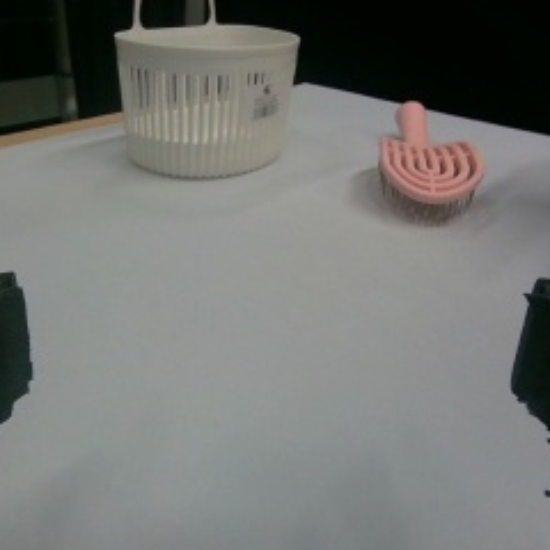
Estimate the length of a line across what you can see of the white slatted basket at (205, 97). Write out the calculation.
Physical span ≈ 14.1 cm
Edge pixels: (120, 89), (292, 89)
Span in pixels = 292 - 120 = 172 px
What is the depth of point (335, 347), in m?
0.24
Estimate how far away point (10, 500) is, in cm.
16.8
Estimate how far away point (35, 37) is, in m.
1.76
